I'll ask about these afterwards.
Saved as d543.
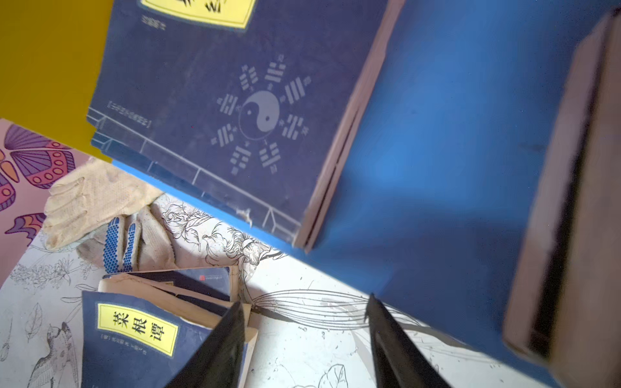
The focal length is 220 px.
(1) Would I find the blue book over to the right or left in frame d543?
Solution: left
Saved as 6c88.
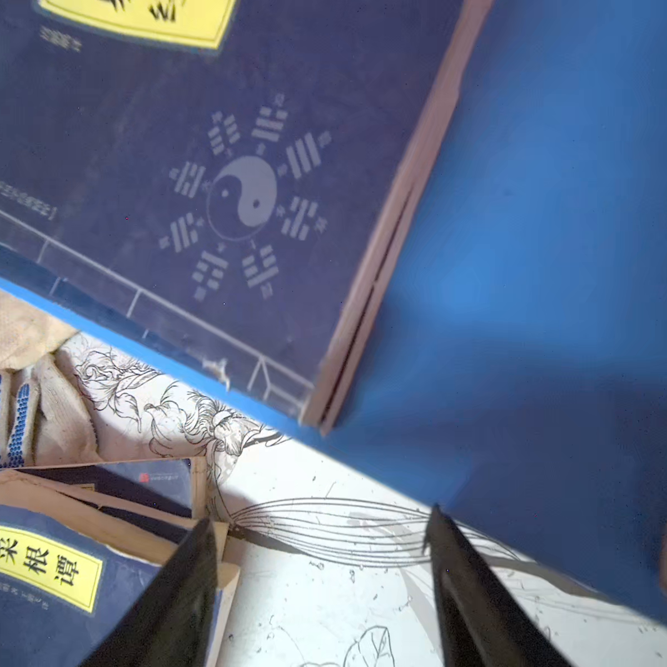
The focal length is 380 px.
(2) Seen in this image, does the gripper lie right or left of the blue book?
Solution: right
